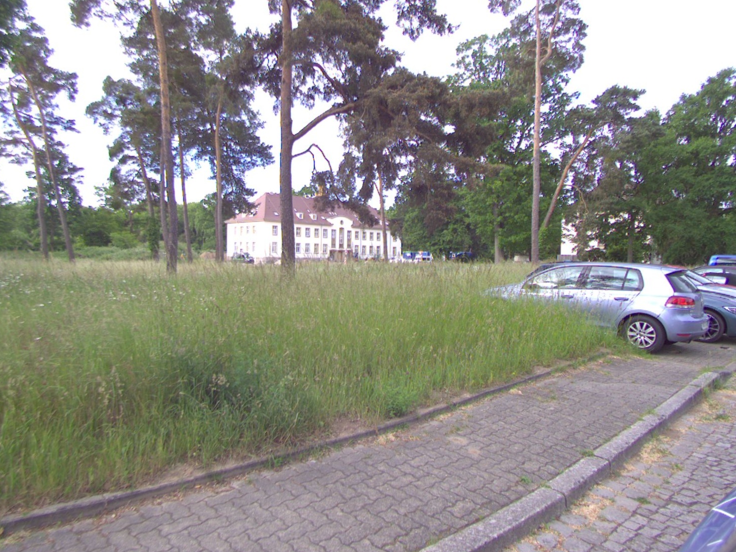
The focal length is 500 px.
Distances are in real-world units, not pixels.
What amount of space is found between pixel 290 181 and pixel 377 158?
2802 millimetres

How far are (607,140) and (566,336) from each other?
53070 mm

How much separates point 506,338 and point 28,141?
49006mm

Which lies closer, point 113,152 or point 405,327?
point 405,327

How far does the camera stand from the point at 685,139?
236ft

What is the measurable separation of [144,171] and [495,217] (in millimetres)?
39042

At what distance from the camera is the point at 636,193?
60.8m

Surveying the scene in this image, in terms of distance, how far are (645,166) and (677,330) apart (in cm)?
6678

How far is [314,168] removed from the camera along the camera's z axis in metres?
15.6

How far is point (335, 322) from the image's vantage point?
5.30m

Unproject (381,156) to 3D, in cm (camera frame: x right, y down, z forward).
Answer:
(37, -351, 1528)

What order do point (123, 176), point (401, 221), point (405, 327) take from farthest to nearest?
point (401, 221) → point (123, 176) → point (405, 327)

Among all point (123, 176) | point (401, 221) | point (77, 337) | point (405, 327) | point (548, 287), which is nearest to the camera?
point (77, 337)

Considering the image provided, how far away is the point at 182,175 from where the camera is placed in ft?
153

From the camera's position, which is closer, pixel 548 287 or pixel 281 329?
pixel 281 329

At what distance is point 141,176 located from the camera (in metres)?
52.0

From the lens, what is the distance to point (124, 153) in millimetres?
50121

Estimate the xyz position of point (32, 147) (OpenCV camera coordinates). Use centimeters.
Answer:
(-2963, -1096, 4157)

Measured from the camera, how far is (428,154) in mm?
11115

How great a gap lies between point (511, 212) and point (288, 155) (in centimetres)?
4642

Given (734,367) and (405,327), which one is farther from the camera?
(734,367)

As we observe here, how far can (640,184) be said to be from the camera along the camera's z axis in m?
64.7

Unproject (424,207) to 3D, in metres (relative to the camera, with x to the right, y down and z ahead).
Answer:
(1.57, -1.89, 14.33)
